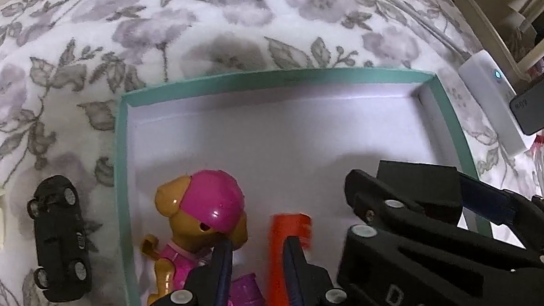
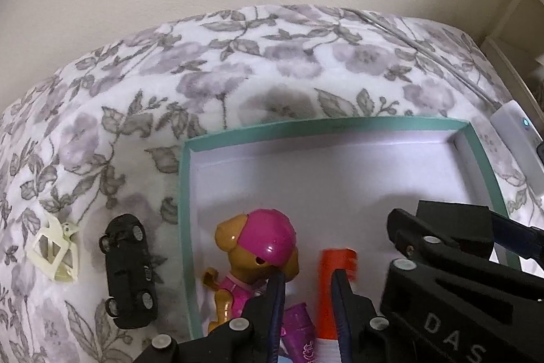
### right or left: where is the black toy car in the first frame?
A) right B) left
B

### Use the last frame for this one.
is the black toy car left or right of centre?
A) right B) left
B

